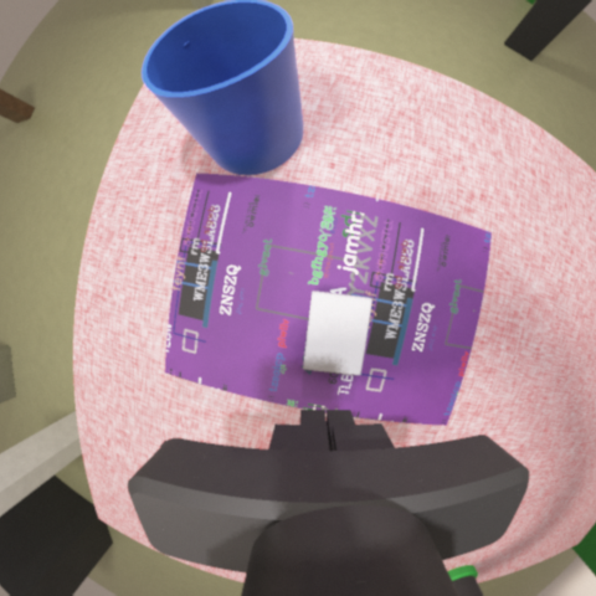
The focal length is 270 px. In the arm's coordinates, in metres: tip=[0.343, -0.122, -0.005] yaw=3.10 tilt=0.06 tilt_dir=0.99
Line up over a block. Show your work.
Block: at (337, 333)
Going straight down, the gripper lands at: (323, 385)
Gap right in the image ≈ 0.006 m
Gap up in the image ≈ 0.043 m
Image right, in the arm's axes = (cos(yaw), sin(yaw)) = (cos(3.10), sin(3.10)) = (-0.999, 0.042)
Image up, in the arm's axes = (-sin(yaw), cos(yaw)) = (-0.042, -0.999)
Move = gap right × image right + gap up × image up = 0.006 × (-0.999, 0.042) + 0.043 × (-0.042, -0.999) = (-0.008, -0.043) m
Target = tip + move = (0.343, -0.122) + (-0.008, -0.043) = (0.335, -0.165) m
Length of the move = √((-0.008)² + (-0.043)²) = 0.044 m
Lined up before the move (within 0.02 m)? 0.044 ≥ 0.02, so no
